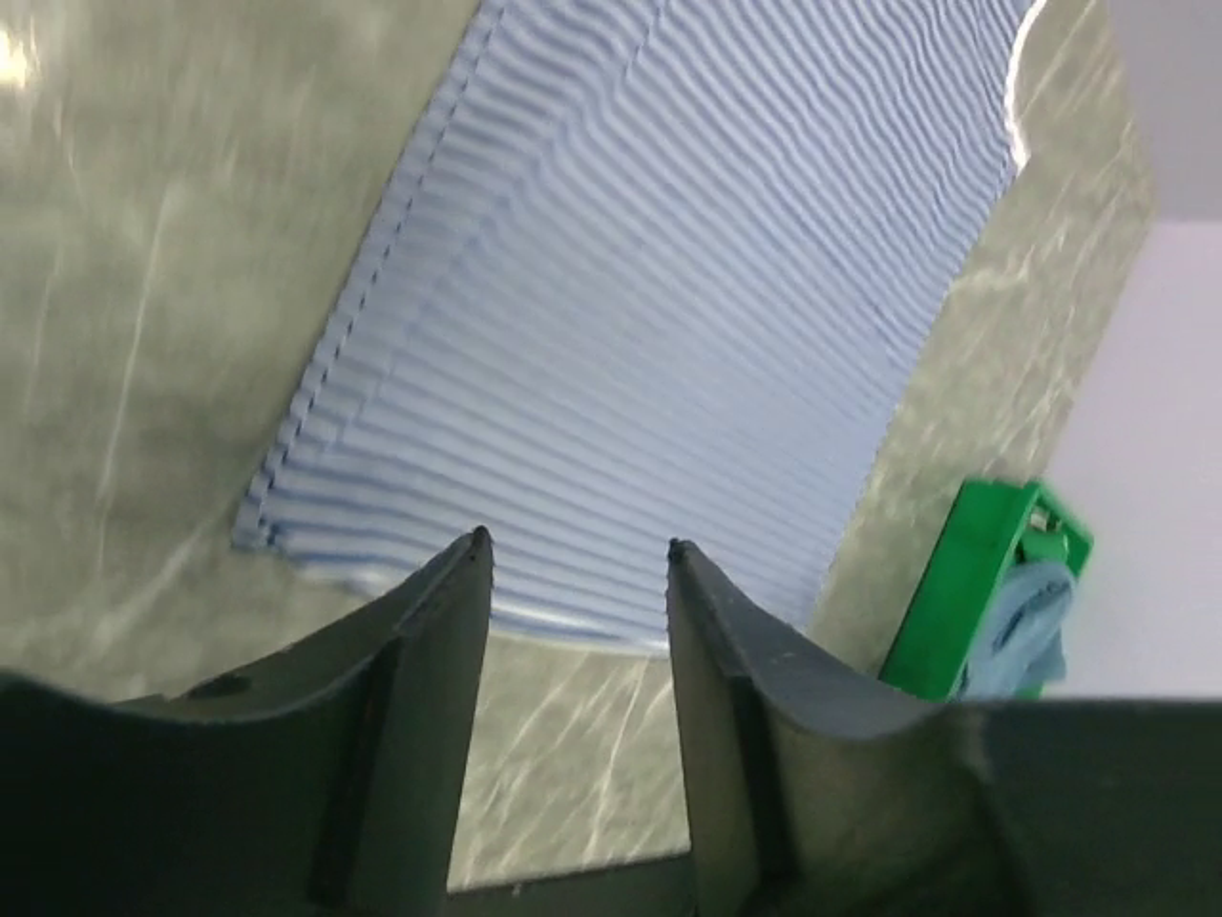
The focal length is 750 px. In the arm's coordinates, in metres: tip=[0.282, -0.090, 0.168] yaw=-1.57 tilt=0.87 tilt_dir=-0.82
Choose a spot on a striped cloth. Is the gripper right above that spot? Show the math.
Striped cloth: pixel (676, 228)
Where the gripper would land: (303, 402)
Offset right in the picture ~ 0.178 m
Offset up in the picture ~ 0.057 m
Picture right, in the arm's axes = (cos(yaw), sin(yaw)) = (cos(-1.57), sin(-1.57)) = (0.001, -1.000)
Picture up, in the arm's axes = (-sin(yaw), cos(yaw)) = (1.000, 0.001)
Move = offset right * picture right + offset up * picture up = 0.178 * (0.001, -1.000) + 0.057 * (1.000, 0.001) = (0.057, -0.178) m
Goal = tip + move = (0.282, -0.090) + (0.057, -0.178) = (0.339, -0.268) m
Distance to move = sqrt(0.057**2 + (-0.178)**2) = 0.187 m
Lined up (within 0.02 m)? 0.187 >= 0.02, so no
